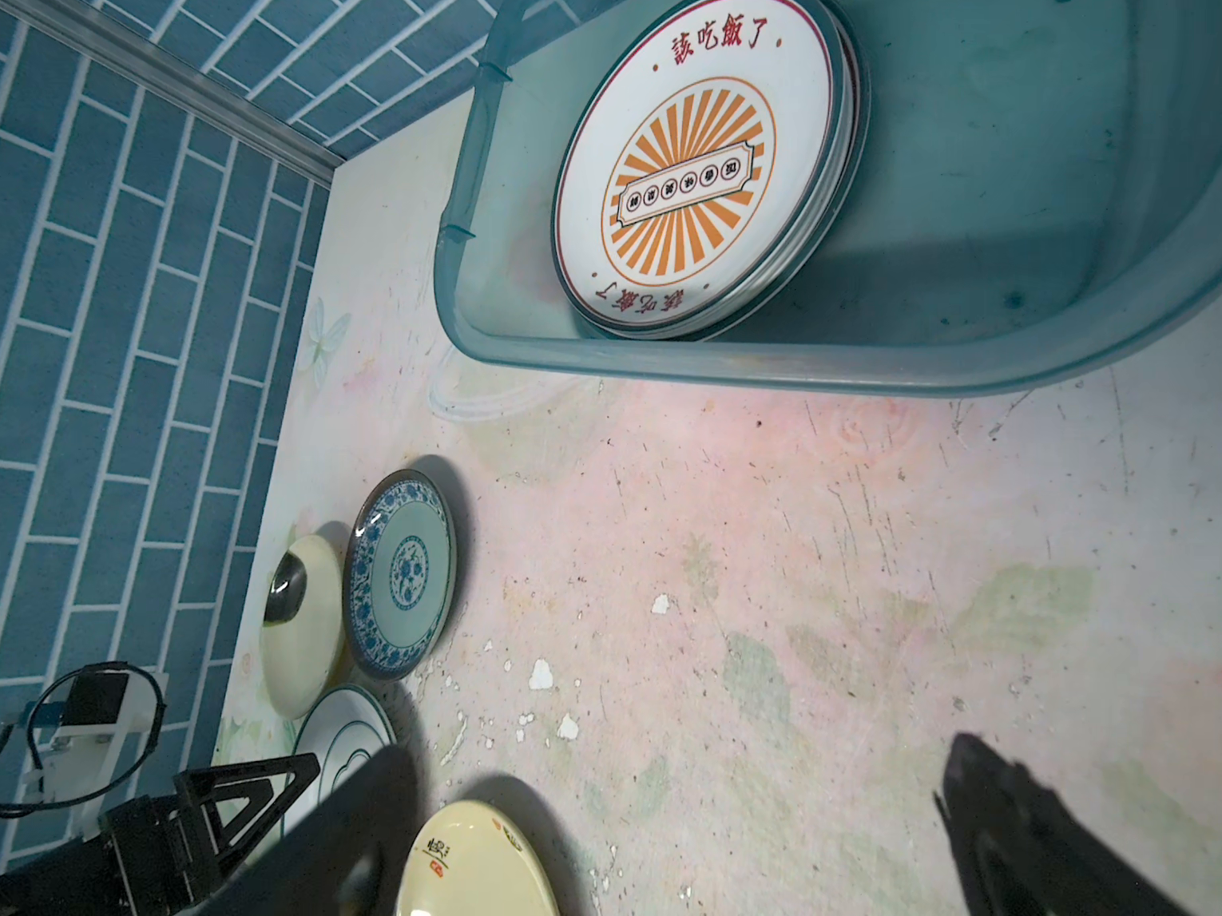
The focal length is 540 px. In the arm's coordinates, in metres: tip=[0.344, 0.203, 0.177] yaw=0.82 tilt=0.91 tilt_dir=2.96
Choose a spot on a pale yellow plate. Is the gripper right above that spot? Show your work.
Pale yellow plate: at (474, 870)
Going straight down, the gripper lands at: (890, 676)
Gap right in the image ≈ -0.261 m
Gap up in the image ≈ -0.126 m
Image right, in the arm's axes = (cos(yaw), sin(yaw)) = (cos(0.82), sin(0.82)) = (0.682, 0.731)
Image up, in the arm's axes = (-sin(yaw), cos(yaw)) = (-0.731, 0.682)
Move = gap right × image right + gap up × image up = -0.261 × (0.682, 0.731) + (-0.126) × (-0.731, 0.682) = (-0.086, -0.277) m
New position = tip + move = (0.344, 0.203) + (-0.086, -0.277) = (0.258, -0.074) m
Length of the move = √((-0.086)² + (-0.277)²) = 0.290 m
Lined up (within 0.02 m)? 0.290 ≥ 0.02, so no
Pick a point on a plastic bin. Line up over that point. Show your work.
Plastic bin: at (1107, 102)
Going straight down, the gripper lands at: (890, 676)
Gap right in the image ≈ 0.106 m
Gap up in the image ≈ 0.212 m
Image right, in the arm's axes = (cos(yaw), sin(yaw)) = (cos(0.82), sin(0.82)) = (0.682, 0.731)
Image up, in the arm's axes = (-sin(yaw), cos(yaw)) = (-0.731, 0.682)
Move = gap right × image right + gap up × image up = 0.106 × (0.682, 0.731) + 0.212 × (-0.731, 0.682) = (-0.083, 0.222) m
New position = tip + move = (0.344, 0.203) + (-0.083, 0.222) = (0.261, 0.425) m
Length of the move = √((-0.083)² + 0.222²) = 0.237 m
Lined up before moving (within 0.02 m)? 0.237 ≥ 0.02, so no
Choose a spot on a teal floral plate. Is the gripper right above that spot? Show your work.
Teal floral plate: at (398, 568)
Going straight down, the gripper lands at: (890, 676)
Gap right in the image ≈ -0.372 m
Gap up in the image ≈ 0.052 m
Image right, in the arm's axes = (cos(yaw), sin(yaw)) = (cos(0.82), sin(0.82)) = (0.682, 0.731)
Image up, in the arm's axes = (-sin(yaw), cos(yaw)) = (-0.731, 0.682)
Move = gap right × image right + gap up × image up = -0.372 × (0.682, 0.731) + 0.052 × (-0.731, 0.682) = (-0.292, -0.236) m
New position = tip + move = (0.344, 0.203) + (-0.292, -0.236) = (0.052, -0.033) m
Length of the move = √((-0.292)² + (-0.236)²) = 0.375 m
Lined up (within 0.02 m)? 0.375 ≥ 0.02, so no
